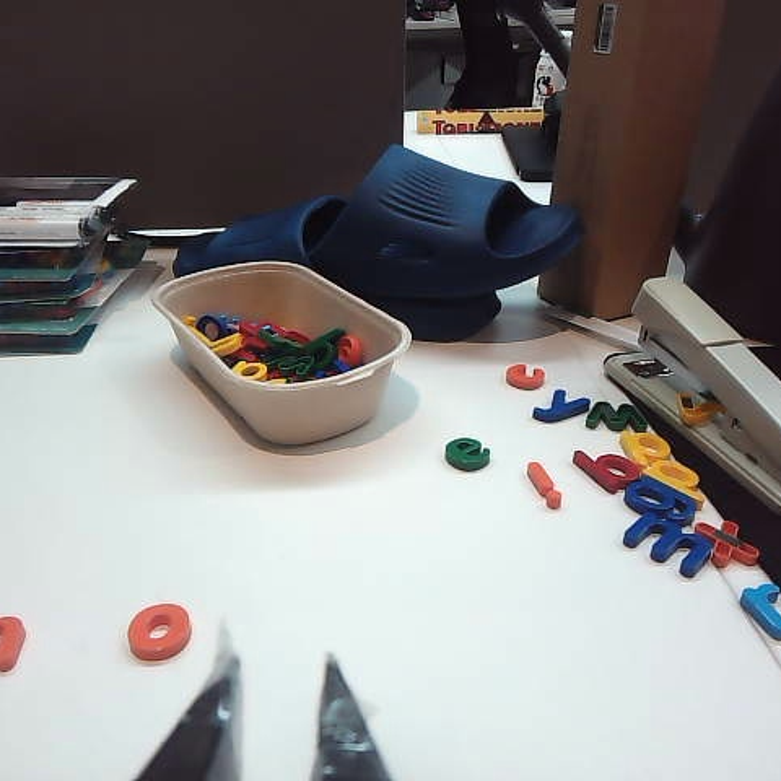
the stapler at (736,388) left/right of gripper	right
